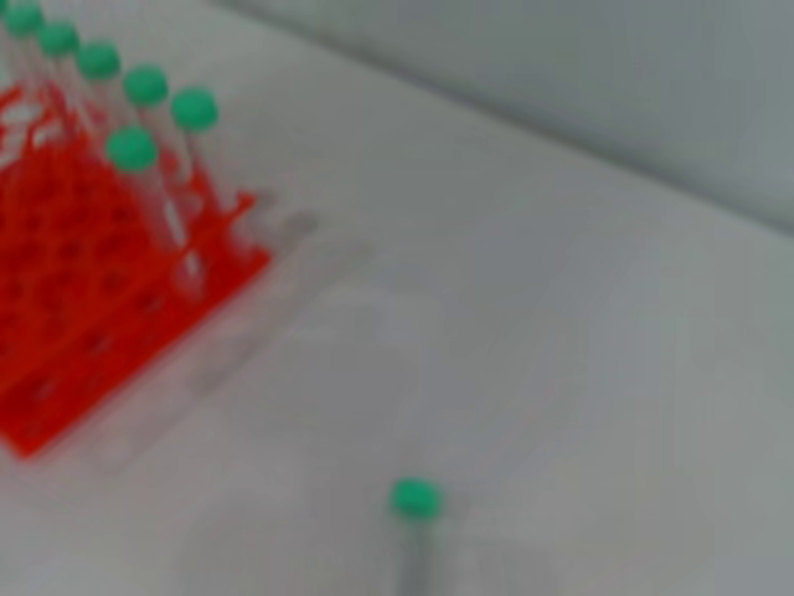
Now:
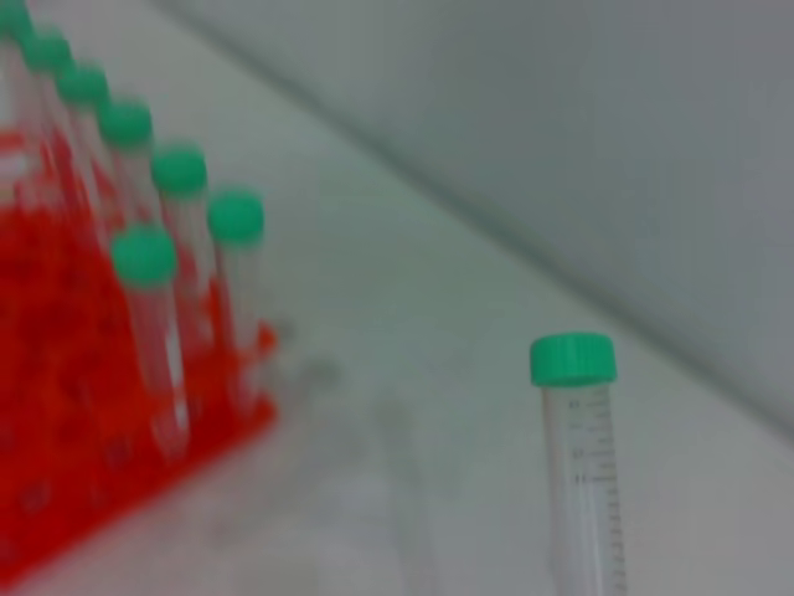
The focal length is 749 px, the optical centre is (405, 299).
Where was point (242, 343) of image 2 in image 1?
[225, 205]
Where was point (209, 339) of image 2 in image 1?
[200, 208]
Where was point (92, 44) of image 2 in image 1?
[58, 3]
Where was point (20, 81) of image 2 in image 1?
[9, 46]
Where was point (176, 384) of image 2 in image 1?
[182, 244]
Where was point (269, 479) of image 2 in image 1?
[274, 308]
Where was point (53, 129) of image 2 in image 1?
[45, 78]
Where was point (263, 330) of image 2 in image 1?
[242, 195]
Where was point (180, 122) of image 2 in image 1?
[147, 53]
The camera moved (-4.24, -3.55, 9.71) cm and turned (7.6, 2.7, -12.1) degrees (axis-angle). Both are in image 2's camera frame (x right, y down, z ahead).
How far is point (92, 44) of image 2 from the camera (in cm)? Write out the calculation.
Match in image 1: (58, 3)
Lens distortion: small
With the camera's turn undone = (58, 3) rotated by (-7.6, -2.7, 12.1) degrees = (91, 41)
Parallax in y = 41 - 44 = -3 px, too small to triangulate
Depth by eye ≈ 59.1 cm
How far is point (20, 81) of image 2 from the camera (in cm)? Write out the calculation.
Match in image 1: (9, 46)
Lens distortion: small
With the camera's turn undone = (9, 46) rotated by (-7.6, -2.7, 12.1) degrees = (32, 69)
Parallax in x = 32 - 20 = 12 px
Pixels from centre = 32 - 405 = -373 px
Depth = (focal length × move right - pixels from centre × move ahead) / parallax = (749 × (-4.24) - (-373) × 9.71) / 12 = (-3175.76 - (-3621.83)) / 12 = 446.07 / 12 = 37.2 cm
